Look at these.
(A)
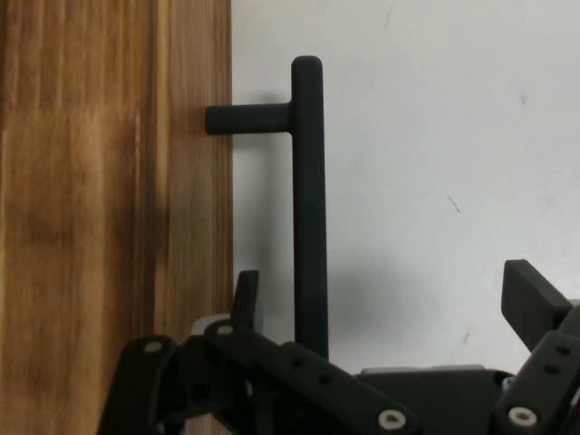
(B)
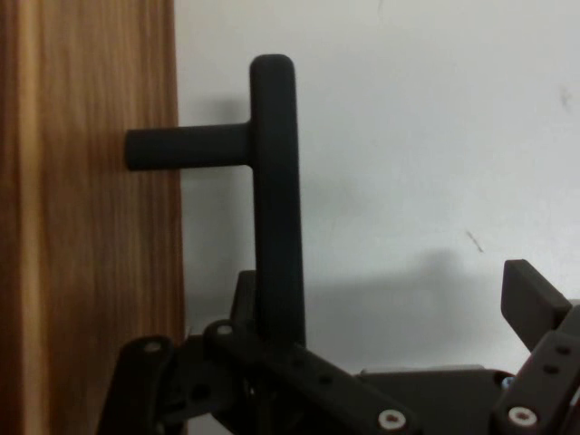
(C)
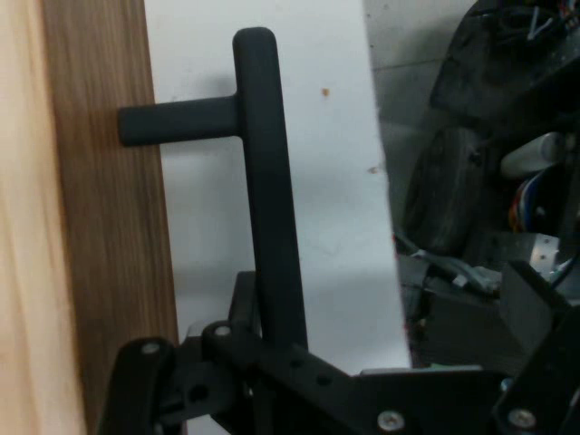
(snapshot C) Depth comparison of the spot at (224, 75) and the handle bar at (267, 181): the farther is the spot at (224, 75).
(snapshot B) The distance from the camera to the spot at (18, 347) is 11.8 centimetres.
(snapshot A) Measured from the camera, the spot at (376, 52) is 31.0 centimetres away.
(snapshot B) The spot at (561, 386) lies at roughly 10.2 centimetres from the camera.
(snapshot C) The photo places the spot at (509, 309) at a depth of 17.9 centimetres.
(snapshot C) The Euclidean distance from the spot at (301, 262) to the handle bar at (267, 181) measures 7.1 centimetres.
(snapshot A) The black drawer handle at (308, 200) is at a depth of 24.0 centimetres.
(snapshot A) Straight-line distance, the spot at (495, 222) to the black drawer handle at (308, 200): 11.4 centimetres.
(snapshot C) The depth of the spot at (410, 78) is 97.8 centimetres.
